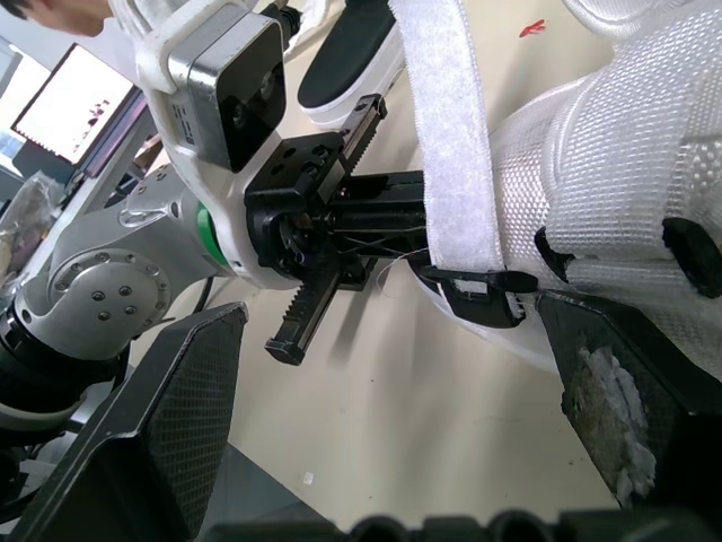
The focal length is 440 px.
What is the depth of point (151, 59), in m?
0.126
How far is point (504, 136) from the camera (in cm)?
11.3
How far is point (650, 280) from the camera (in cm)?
7.8
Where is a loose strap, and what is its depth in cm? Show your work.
Location: (451, 148)
Opposite edges: (419, 139), (486, 128)
Apparent size = sqrt((486 - 419)**2 + (139 - 128)**2) = 68 px
True size ~ 1.6 cm
Depth = focal length * true size / apparent size = 440 * 1.6 / 68 = 10.4 cm
